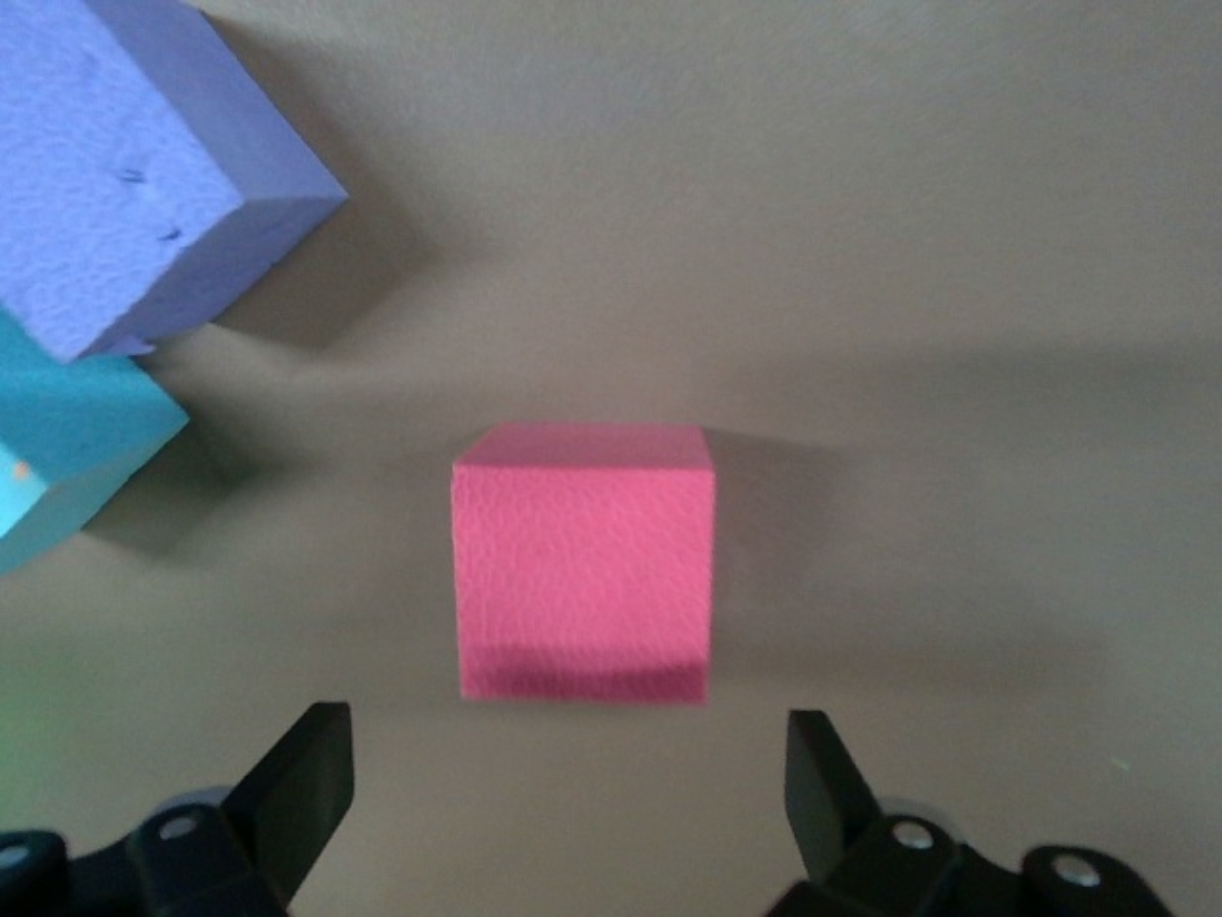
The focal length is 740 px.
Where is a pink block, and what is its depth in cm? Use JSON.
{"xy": [583, 520], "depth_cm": 16.3}
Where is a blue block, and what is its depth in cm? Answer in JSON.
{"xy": [159, 182], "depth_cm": 14.4}
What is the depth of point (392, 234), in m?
0.204
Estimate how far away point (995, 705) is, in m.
0.248
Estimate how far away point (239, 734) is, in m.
0.264
